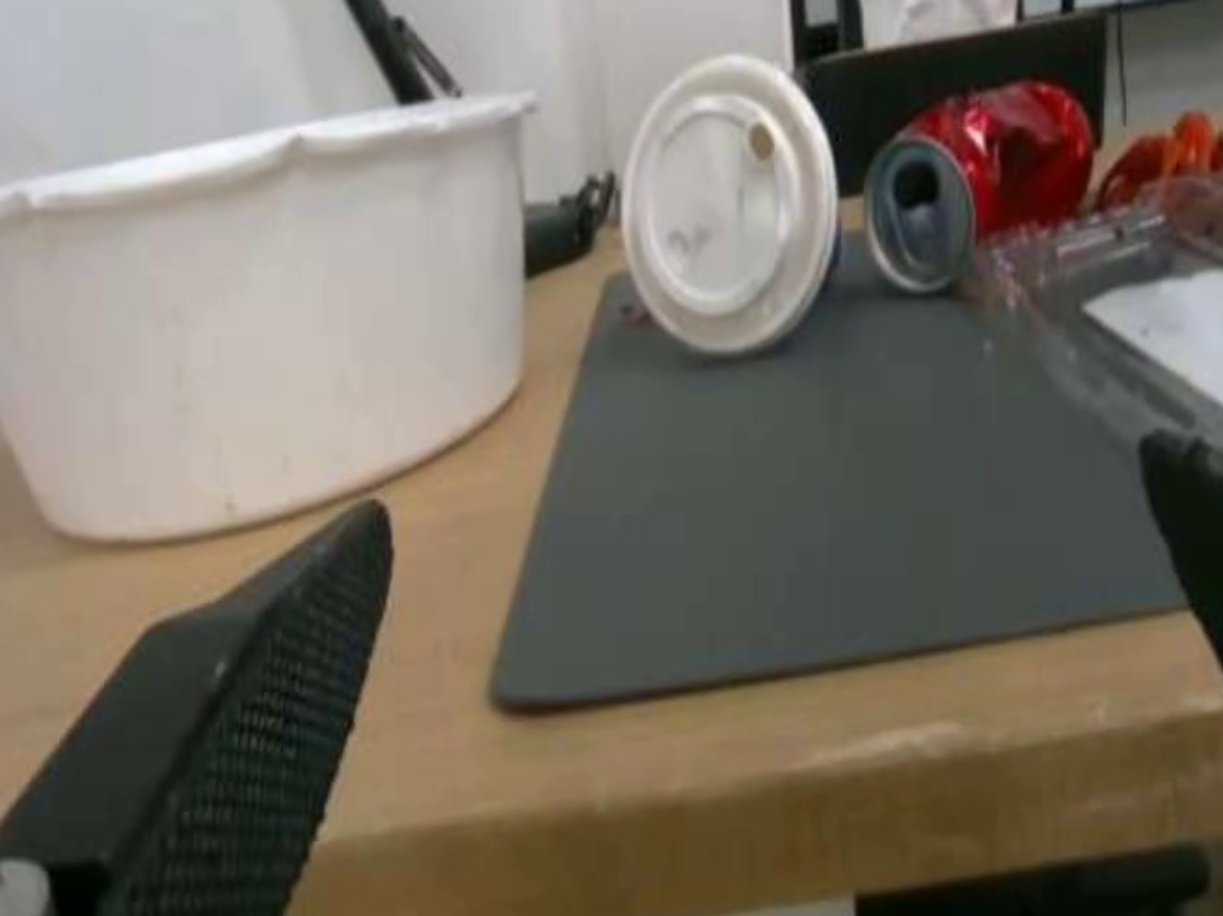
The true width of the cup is 8.9 cm.
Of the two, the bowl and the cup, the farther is the cup.
